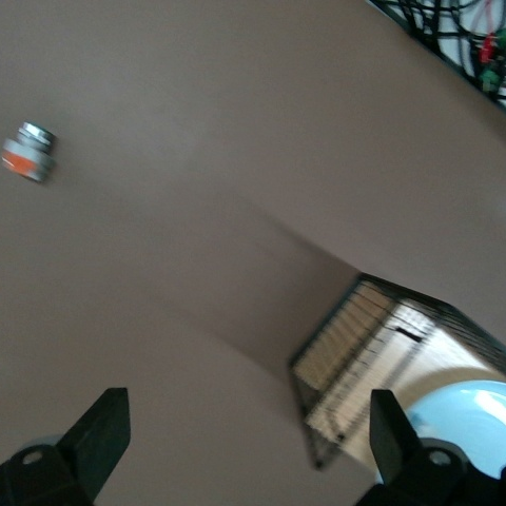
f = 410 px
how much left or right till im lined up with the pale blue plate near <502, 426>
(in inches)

Roughly 9 in to the right.

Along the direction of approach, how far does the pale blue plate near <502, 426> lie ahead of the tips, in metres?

The pale blue plate near <502, 426>: 0.21 m.

